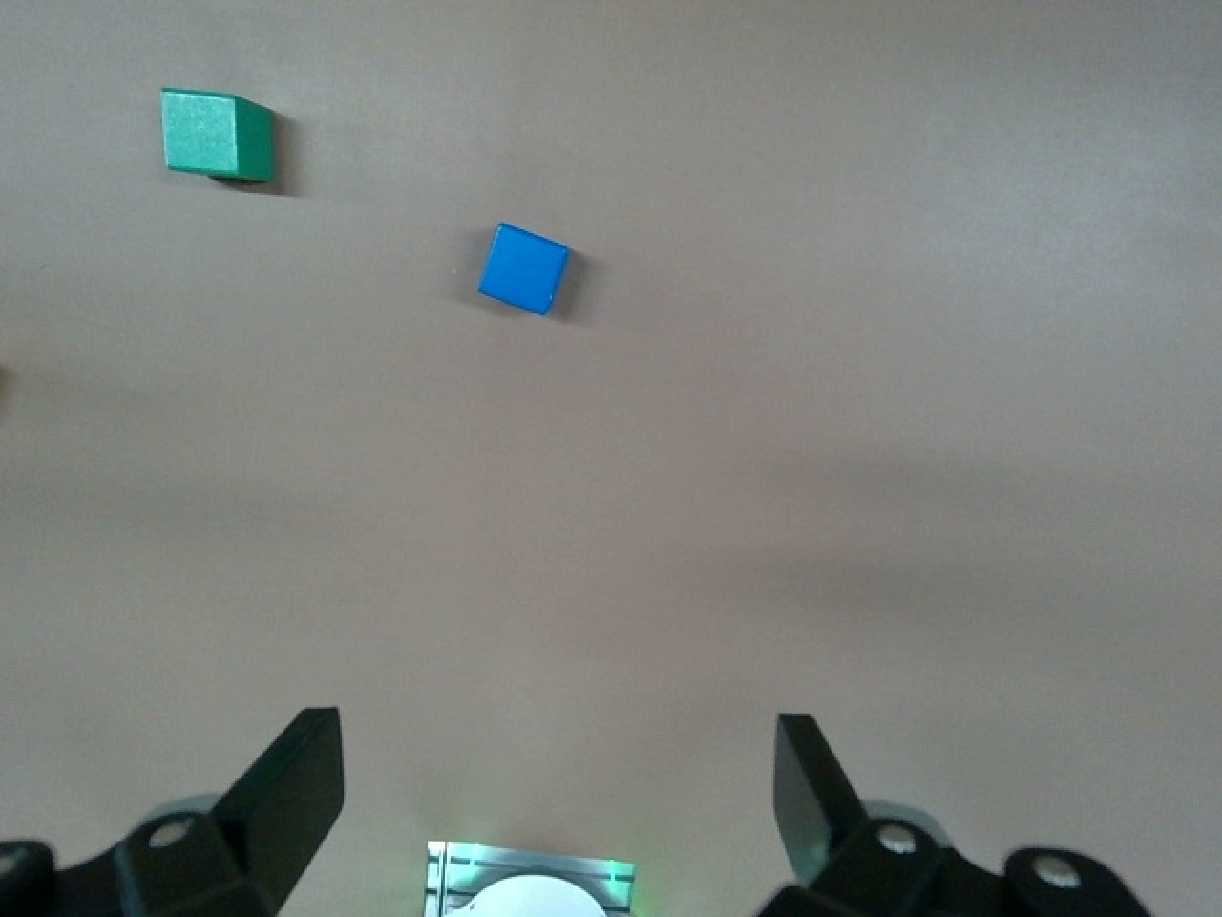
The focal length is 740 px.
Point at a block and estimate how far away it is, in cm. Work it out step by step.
Position in the image: (214, 132)
Edges: (213, 177), (222, 93)
Span in pixels = sqrt((222 - 213)^2 + (177 - 93)^2) = 84 px
Real span ≈ 5.3 cm
Distance = focal length * real span / span in pixels = 740 * 5.3 / 84 = 46.7 cm
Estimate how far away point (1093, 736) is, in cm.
65.9
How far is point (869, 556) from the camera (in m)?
0.612
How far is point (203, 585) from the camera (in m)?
0.621
